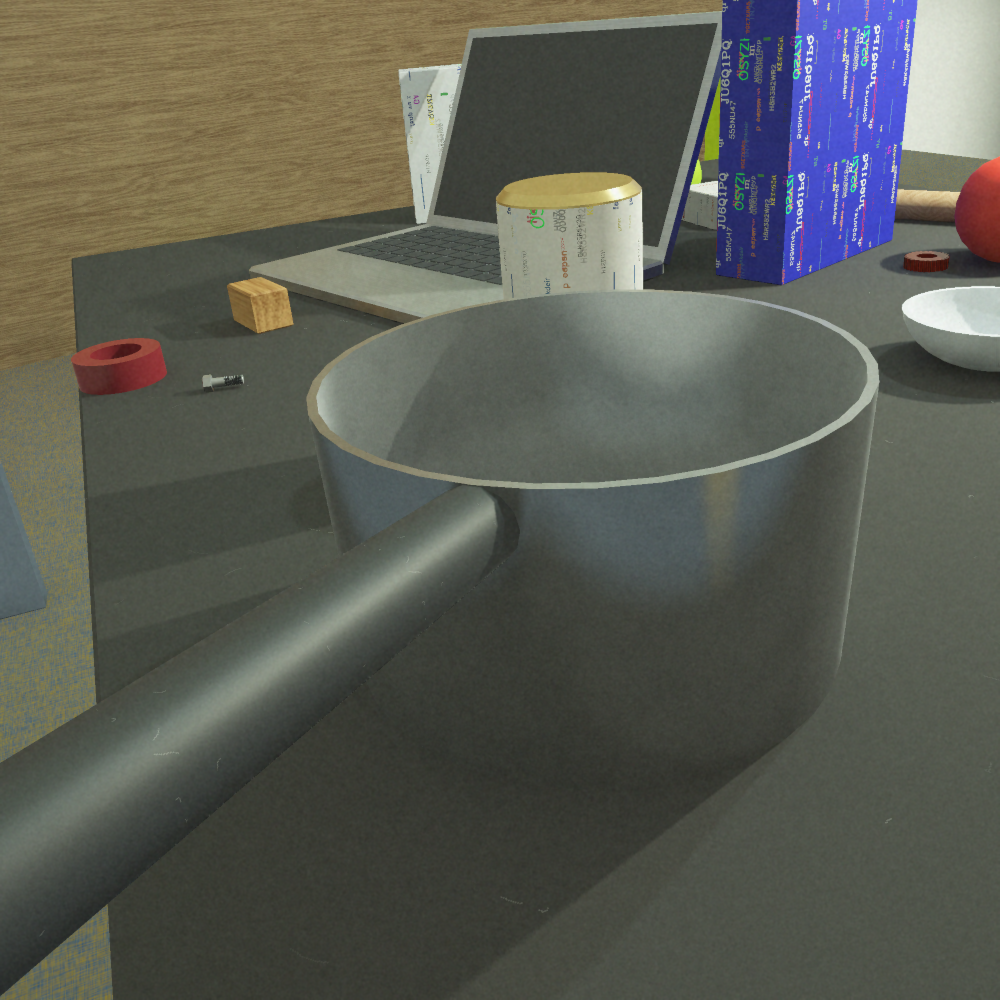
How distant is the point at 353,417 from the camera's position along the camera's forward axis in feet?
1.069

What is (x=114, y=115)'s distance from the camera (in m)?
3.356

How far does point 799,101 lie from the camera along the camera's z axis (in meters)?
0.641

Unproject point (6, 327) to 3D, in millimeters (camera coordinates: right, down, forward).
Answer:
(-1749, -611, 3376)

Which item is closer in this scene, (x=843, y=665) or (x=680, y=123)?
(x=843, y=665)

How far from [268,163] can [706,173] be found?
9.763 ft

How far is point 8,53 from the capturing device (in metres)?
3.114

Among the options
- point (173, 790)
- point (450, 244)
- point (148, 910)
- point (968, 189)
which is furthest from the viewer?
point (450, 244)

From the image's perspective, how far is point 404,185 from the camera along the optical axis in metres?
4.105

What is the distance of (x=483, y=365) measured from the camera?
1.215ft

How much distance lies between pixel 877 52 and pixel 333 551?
56.7 centimetres

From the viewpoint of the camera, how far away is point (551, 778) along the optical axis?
264 mm

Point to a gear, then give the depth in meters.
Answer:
(926,261), 0.691 meters

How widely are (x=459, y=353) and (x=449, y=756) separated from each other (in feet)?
0.513

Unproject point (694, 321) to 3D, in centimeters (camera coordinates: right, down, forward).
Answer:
(7.3, -6.7, 35.6)

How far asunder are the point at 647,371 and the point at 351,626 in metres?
0.238

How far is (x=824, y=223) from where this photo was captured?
707mm

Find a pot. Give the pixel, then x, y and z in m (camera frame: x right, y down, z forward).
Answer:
(576,607), at (0.019, 0.026, 0.235)

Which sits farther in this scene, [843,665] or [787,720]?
[843,665]
